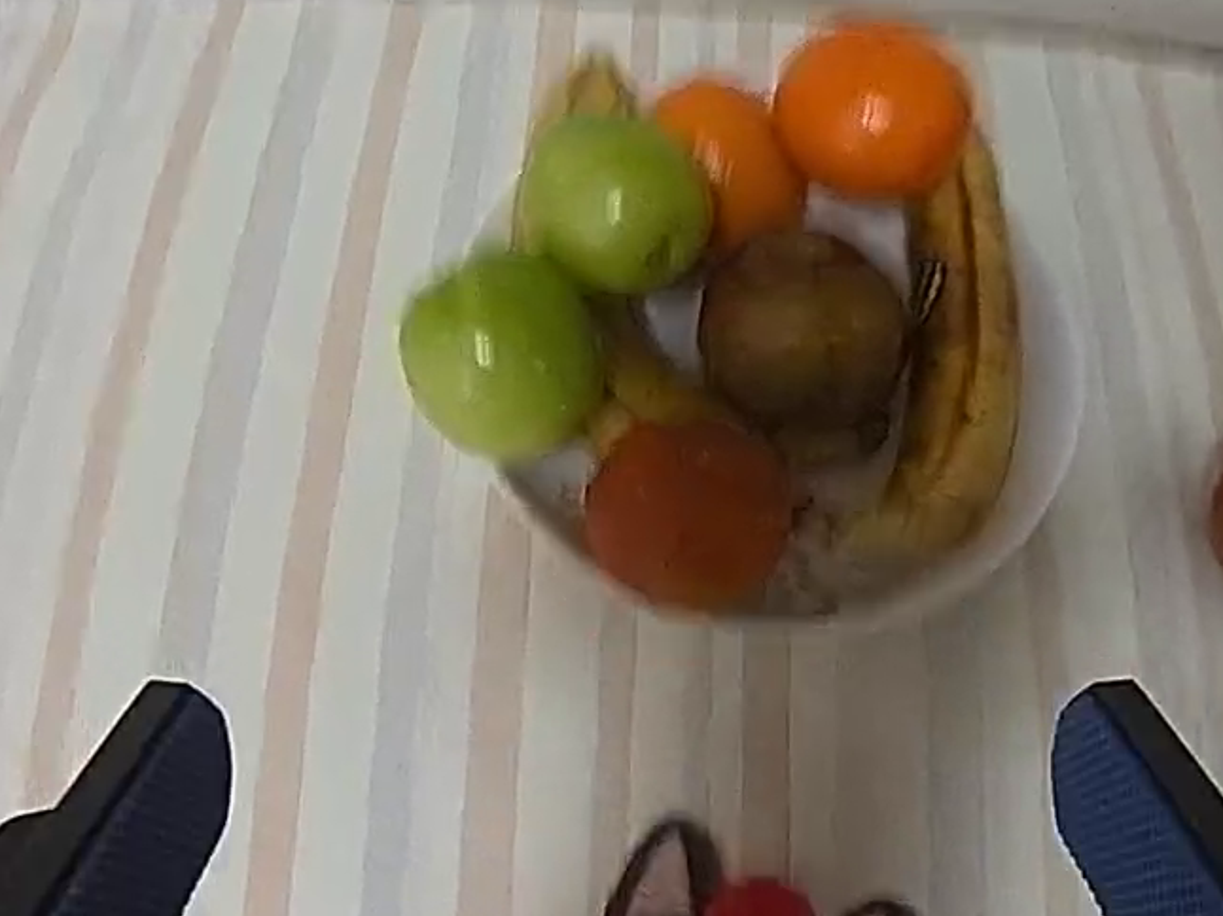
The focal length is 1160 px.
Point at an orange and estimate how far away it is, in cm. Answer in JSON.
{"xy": [873, 105], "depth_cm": 33.8}
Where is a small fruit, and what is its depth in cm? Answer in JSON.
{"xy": [495, 343], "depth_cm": 30.9}
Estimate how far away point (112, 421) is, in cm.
37.5
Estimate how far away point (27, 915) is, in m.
0.071
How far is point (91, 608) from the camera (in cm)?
34.4
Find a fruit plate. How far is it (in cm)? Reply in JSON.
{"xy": [548, 489], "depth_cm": 35.0}
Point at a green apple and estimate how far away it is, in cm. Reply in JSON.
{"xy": [610, 190], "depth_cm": 32.2}
